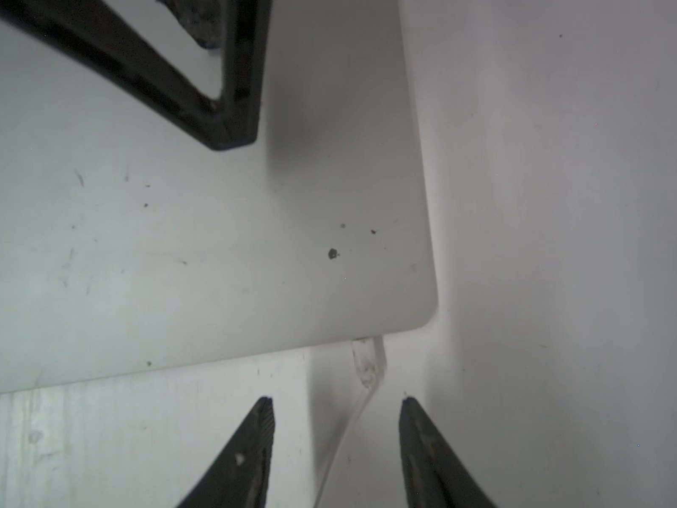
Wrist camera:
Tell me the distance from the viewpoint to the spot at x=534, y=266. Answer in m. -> About 0.166 m
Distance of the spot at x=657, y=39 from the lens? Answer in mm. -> About 221 mm
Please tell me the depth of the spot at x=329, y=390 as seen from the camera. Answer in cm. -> About 12.9 cm
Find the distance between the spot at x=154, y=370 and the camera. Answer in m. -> About 0.112 m
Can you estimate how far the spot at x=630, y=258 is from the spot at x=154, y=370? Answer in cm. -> About 27.5 cm
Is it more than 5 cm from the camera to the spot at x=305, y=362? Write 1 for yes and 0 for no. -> 1
